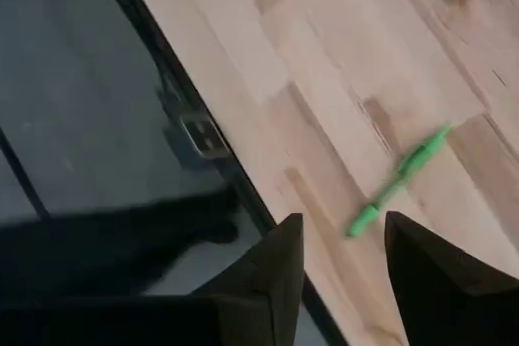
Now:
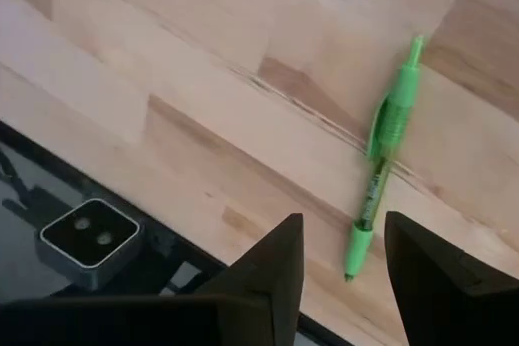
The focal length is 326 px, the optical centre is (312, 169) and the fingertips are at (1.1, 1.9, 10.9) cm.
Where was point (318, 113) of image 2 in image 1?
[383, 137]
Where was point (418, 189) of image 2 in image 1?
[412, 200]
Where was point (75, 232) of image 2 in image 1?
[196, 130]
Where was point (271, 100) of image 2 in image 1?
[362, 119]
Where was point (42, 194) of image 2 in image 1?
[175, 99]
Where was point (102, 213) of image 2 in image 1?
[210, 129]
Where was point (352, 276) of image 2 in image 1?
[351, 236]
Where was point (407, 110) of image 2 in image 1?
[430, 155]
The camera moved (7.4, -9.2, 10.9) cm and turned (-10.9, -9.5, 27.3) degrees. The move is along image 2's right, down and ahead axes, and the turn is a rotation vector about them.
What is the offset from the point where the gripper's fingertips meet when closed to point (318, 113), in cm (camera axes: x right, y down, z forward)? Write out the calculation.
In image 1: (383, 137)
Lens distortion: small
With the camera's turn undone = (383, 137) rotated by (10.9, 9.5, -27.3) degrees = (404, 26)
Parallax in y = 26 - 113 = -87 px
Pixels from centre = 26 - 169 = -143 px
Depth = (focal length · move down - pixels from centre · move ahead) / parallax = (326 · (-9.2) - (-143) · 10.9) / (-87) = (-2999.2 - (-1558.7)) / (-87) = -1440.5 / (-87) = 16.6 cm
Right of the camera = (x - centre x) · depth / focal length = (318 - 312) · 16.6 / 326 = 0.3 cm
Down from the camera = (y - centre y) · depth / focal length = (113 - 169) · 16.6 / 326 = -2.9 cm
From the fingertips = (right, down, depth) - fingertips = (0.3, -2.9, 16.6) - (1.1, 1.9, 10.9) = (-0.8, -4.8, 5.7) cm
If I closed now, would that point be between the fingertips? no
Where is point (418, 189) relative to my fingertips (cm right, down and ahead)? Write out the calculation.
In image 1: (412, 200)
Lens distortion: small
With the camera's turn undone = (412, 200) rotated by (10.9, 9.5, -27.3) degrees = (463, 73)
Parallax in y = 73 - 189 = -116 px
Pixels from centre = 73 - 169 = -96 px
Depth = (focal length · move down - pixels from centre · move ahead) / parallax = (326 · (-9.2) - (-96) · 10.9) / (-116) = (-2999.2 - (-1046.4)) / (-116) = -1952.8 / (-116) = 16.8 cm
Right of the camera = (x - centre x) · depth / focal length = (418 - 312) · 16.8 / 326 = 5.5 cm
Down from the camera = (y - centre y) · depth / focal length = (189 - 169) · 16.8 / 326 = 1.0 cm
From the fingertips = (right, down, depth) - fingertips = (5.5, 1.0, 16.8) - (1.1, 1.9, 10.9) = (4.4, -0.9, 5.9) cm
If I closed now, would that point be between the fingertips? no
